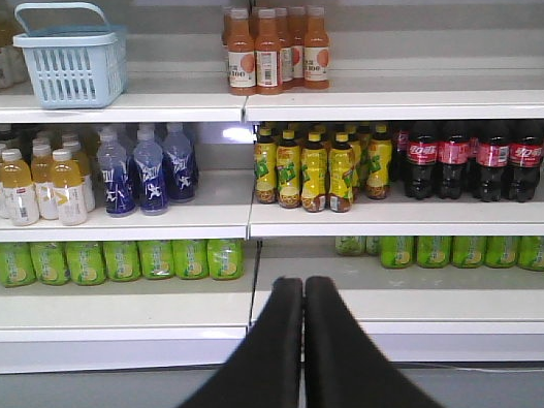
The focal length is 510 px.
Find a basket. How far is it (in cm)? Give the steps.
Location: (76, 63)
Opposite edges: (25, 56), (125, 54)
Size in the image = sqrt((125 - 25)^2 + (56 - 54)^2) = 100 px
Actual size: about 22.9 cm
Distance = focal length * actual size / size in the image = 510 * 22.9 / 100 = 116.8 cm
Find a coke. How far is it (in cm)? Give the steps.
Location: (422, 135)
Opposite edges: (406, 157), (434, 161)
Size in the image = sqrt((434 - 406)^2 + (161 - 157)^2) = 28 px
Actual size: about 7.4 cm
Distance = focal length * actual size / size in the image = 510 * 7.4 / 28 = 134.8 cm
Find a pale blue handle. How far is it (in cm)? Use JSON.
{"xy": [49, 6], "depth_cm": 104.9}
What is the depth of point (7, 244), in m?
1.402
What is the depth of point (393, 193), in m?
1.415
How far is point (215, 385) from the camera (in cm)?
7.4
